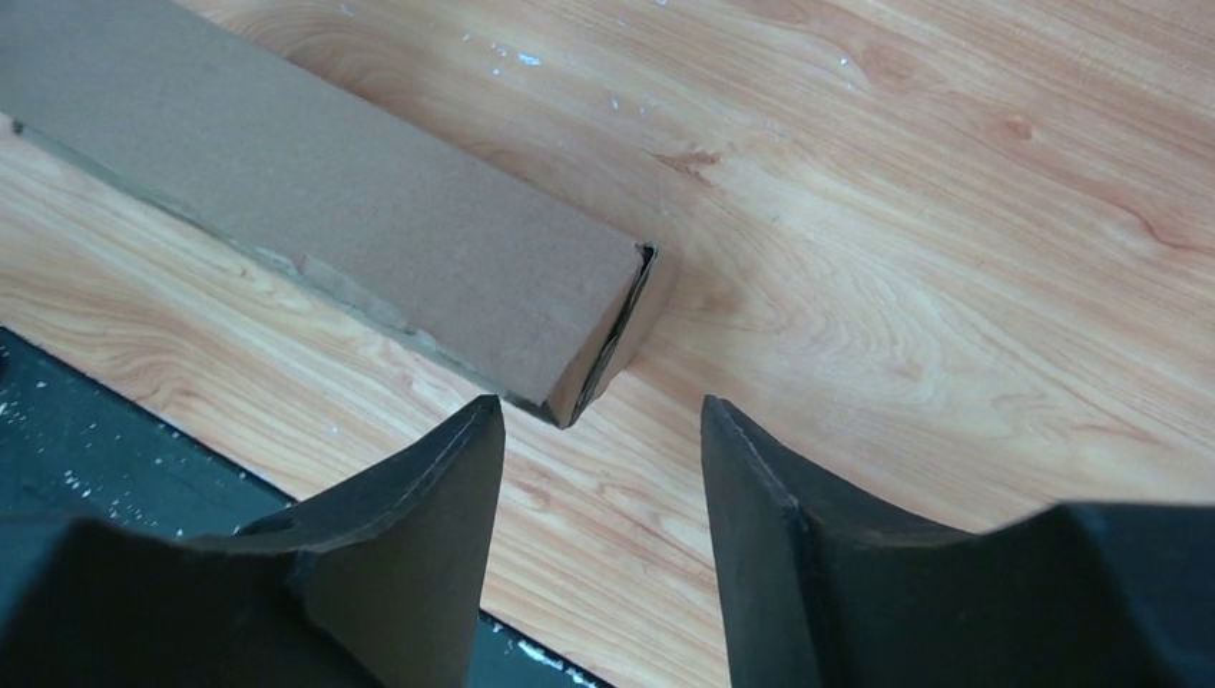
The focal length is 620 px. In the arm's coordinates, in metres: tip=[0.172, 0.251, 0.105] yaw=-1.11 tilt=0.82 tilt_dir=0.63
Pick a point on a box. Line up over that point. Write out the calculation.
Box: pixel (330, 215)
Going straight down, the gripper lands at: (630, 369)
Gap right in the picture ≈ -0.058 m
Gap up in the picture ≈ 0.048 m
Picture right, in the arm's axes = (cos(yaw), sin(yaw)) = (cos(-1.11), sin(-1.11)) = (0.445, -0.896)
Picture up, in the arm's axes = (-sin(yaw), cos(yaw)) = (0.896, 0.445)
Move = gap right · picture right + gap up · picture up = -0.058 · (0.445, -0.896) + 0.048 · (0.896, 0.445) = (0.017, 0.073) m
Goal = tip + move = (0.172, 0.251) + (0.017, 0.073) = (0.189, 0.324) m
Distance to move = √(0.017² + 0.073²) = 0.075 m
Lined up already (within 0.02 m)? 0.075 ≥ 0.02, so no
